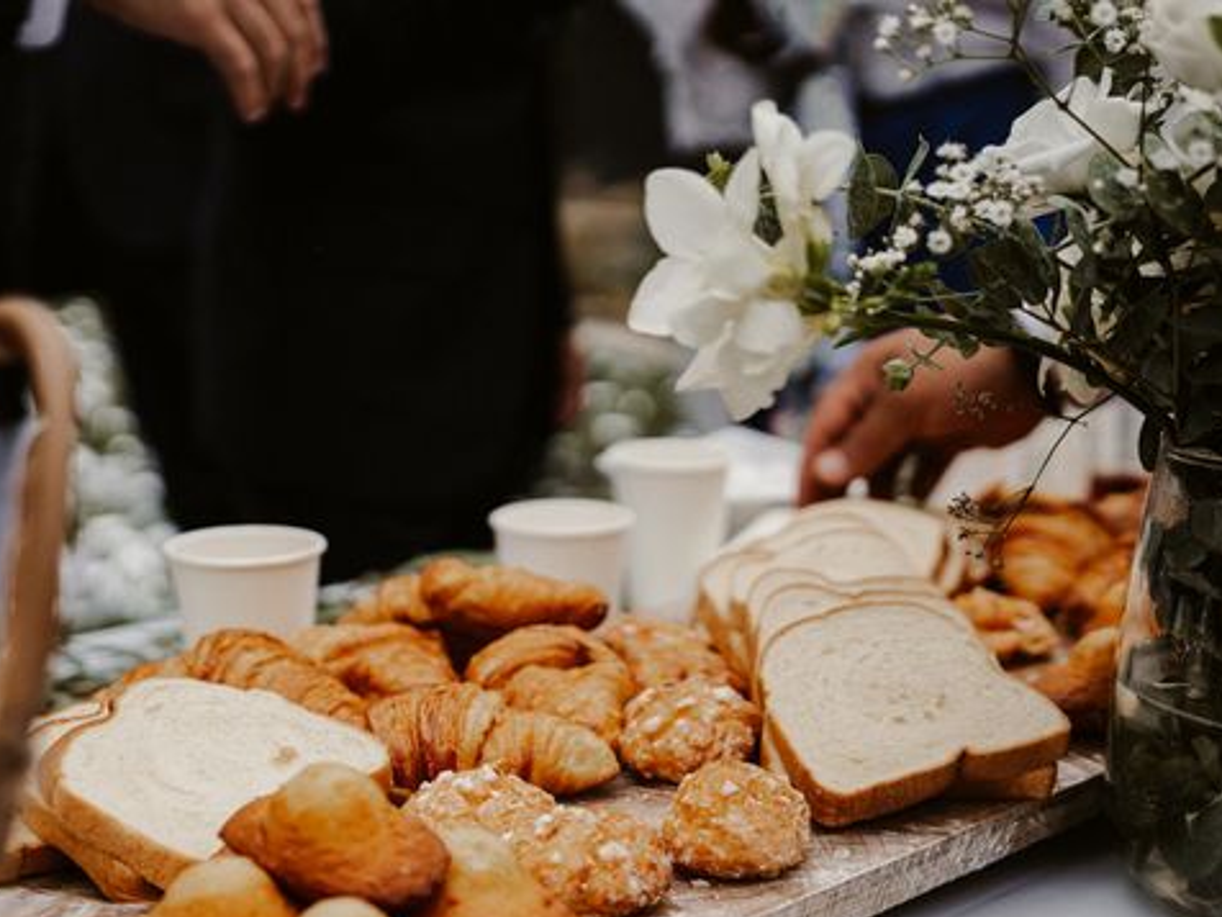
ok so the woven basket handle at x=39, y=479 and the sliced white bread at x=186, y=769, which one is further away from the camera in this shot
the sliced white bread

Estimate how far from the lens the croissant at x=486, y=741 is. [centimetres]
84.6 cm

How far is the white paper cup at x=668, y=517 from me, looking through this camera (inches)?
44.8 in

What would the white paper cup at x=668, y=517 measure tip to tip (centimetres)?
8.2 cm

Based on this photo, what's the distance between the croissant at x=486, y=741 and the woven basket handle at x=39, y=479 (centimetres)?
31.0 cm

